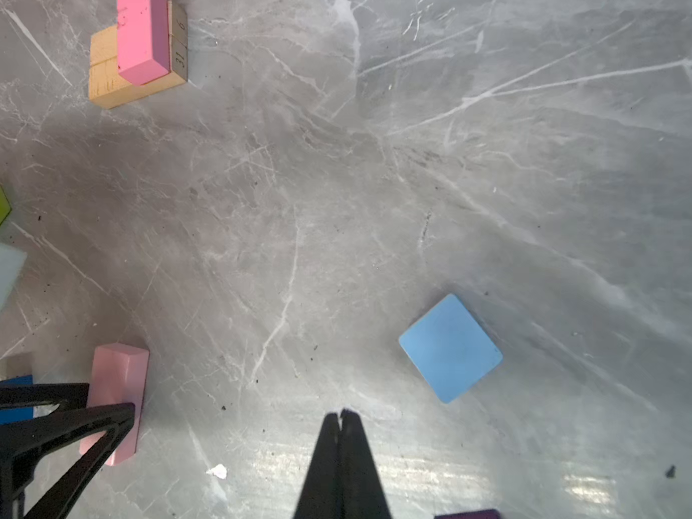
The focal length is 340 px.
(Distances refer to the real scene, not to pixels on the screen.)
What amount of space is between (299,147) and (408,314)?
0.109 metres

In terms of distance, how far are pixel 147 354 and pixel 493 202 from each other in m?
0.221

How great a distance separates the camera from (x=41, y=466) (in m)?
0.240

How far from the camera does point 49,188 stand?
25.8 centimetres

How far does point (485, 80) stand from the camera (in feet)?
0.550

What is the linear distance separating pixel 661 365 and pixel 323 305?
0.486 feet

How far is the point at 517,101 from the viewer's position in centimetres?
16.3

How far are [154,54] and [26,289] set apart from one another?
0.648 feet

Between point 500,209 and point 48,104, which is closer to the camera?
point 500,209

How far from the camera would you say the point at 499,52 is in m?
0.167

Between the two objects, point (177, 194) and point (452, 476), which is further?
point (177, 194)

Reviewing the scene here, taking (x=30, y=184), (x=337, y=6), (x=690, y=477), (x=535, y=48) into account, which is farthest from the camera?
(x=30, y=184)

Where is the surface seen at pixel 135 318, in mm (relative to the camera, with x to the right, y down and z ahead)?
(-139, 36, 224)

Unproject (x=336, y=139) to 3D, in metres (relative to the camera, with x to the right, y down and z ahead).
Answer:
(-0.006, -0.065, 0.190)

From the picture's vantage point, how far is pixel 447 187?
0.558 feet

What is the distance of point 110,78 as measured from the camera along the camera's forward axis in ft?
0.746

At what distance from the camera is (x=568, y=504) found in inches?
5.83
